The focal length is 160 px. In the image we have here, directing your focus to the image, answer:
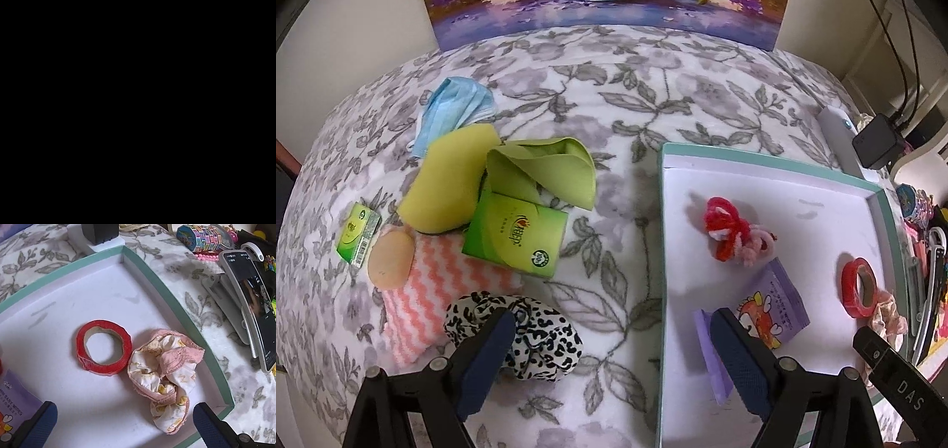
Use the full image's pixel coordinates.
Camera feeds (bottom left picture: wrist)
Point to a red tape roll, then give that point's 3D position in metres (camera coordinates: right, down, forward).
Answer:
(104, 350), at (-0.035, 0.014, 0.165)

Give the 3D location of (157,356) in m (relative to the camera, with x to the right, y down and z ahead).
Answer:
(0.017, 0.019, 0.147)

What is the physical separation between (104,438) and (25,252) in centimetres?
32.3

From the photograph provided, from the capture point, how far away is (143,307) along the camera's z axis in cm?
18.9

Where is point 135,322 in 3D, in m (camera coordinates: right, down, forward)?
(-0.002, -0.015, 0.180)

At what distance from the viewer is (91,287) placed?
19.5 centimetres

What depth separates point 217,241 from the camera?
24.4 centimetres

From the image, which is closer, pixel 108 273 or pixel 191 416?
pixel 191 416

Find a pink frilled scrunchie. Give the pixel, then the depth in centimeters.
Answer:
(163, 377), 13.7 centimeters

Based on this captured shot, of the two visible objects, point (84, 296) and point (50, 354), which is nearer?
point (50, 354)

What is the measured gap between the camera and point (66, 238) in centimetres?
23.7

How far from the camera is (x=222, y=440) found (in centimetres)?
6.2

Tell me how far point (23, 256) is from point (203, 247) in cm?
32.2

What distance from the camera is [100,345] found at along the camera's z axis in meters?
0.17

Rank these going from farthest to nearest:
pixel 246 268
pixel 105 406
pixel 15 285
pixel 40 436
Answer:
1. pixel 15 285
2. pixel 246 268
3. pixel 105 406
4. pixel 40 436

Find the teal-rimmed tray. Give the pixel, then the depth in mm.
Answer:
[147, 296], 195 mm

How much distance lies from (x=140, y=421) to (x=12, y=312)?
20.7 centimetres

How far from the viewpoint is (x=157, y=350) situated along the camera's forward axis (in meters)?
0.15

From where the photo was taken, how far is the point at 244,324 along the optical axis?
18.1 centimetres

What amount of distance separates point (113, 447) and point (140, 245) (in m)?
0.28
